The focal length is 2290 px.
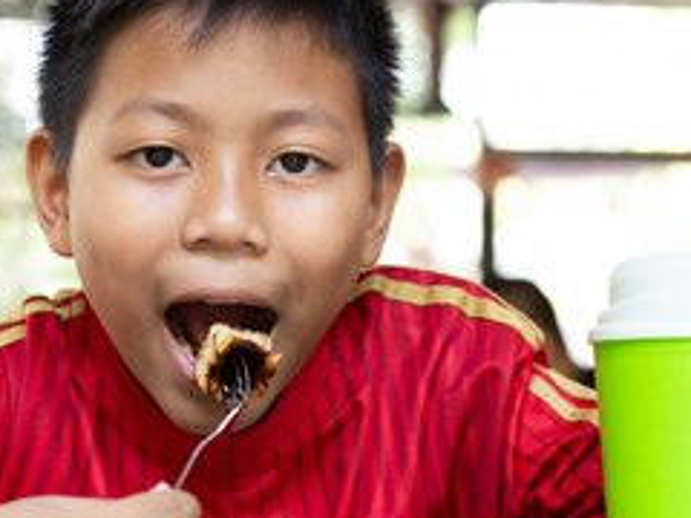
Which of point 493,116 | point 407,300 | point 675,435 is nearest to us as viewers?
point 675,435

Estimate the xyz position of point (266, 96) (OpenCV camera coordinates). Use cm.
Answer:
(-4, -8, 115)

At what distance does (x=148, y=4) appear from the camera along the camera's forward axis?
1.19 metres

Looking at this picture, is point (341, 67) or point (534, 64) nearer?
point (341, 67)

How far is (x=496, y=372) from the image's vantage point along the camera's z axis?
1.35 meters

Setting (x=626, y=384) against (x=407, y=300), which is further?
(x=407, y=300)

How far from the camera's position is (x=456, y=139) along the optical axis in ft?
22.5

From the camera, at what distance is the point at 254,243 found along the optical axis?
3.65 ft

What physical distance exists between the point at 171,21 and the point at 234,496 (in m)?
0.28

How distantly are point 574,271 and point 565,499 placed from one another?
9.53 meters

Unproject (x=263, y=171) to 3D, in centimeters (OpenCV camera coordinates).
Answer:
(-4, -4, 114)

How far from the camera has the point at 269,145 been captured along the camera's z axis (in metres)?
1.14

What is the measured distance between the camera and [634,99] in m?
10.8

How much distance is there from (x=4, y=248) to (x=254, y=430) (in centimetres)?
589

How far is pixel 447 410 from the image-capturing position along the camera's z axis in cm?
135

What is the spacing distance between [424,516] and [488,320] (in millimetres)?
125

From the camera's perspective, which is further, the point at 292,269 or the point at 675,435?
the point at 292,269

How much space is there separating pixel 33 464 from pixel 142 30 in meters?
0.28

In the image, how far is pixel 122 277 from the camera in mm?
1149

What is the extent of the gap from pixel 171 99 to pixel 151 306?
10cm

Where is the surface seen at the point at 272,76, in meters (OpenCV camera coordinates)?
(-0.04, -0.09, 1.16)

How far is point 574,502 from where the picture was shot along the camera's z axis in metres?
1.28

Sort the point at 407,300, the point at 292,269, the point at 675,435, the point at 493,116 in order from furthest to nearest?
the point at 493,116 > the point at 407,300 > the point at 292,269 > the point at 675,435
